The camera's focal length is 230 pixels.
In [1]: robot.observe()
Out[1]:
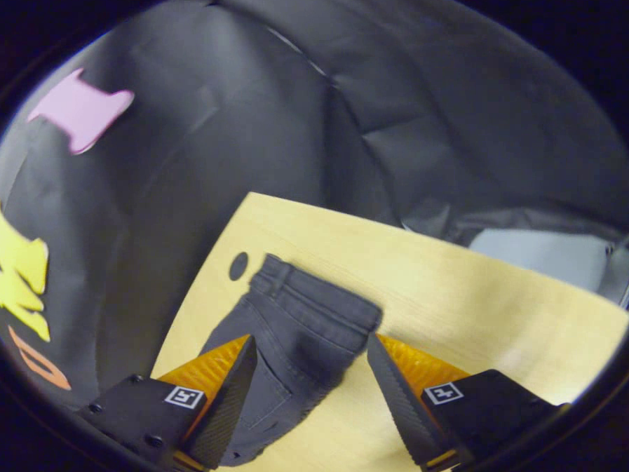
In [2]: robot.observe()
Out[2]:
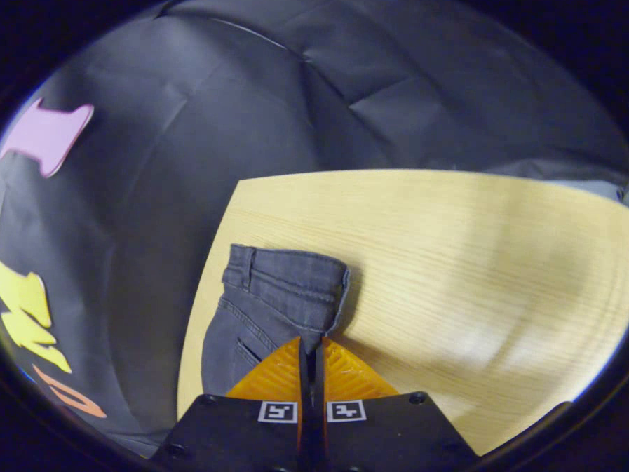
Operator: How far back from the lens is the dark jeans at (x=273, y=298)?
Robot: 16.4 centimeters
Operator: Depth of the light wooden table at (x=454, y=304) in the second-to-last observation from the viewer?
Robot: 12.2 centimeters
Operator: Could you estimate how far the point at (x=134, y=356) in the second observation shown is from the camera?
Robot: 28.9 centimeters
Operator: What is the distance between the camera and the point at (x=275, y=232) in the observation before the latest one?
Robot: 30.7 centimeters
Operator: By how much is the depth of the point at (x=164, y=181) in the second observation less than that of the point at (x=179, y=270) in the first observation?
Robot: 9.4 centimeters
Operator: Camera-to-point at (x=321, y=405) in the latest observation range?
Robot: 6.6 centimeters
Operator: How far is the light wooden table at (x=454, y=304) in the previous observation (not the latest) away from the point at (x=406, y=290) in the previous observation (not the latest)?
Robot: 4.0 centimeters
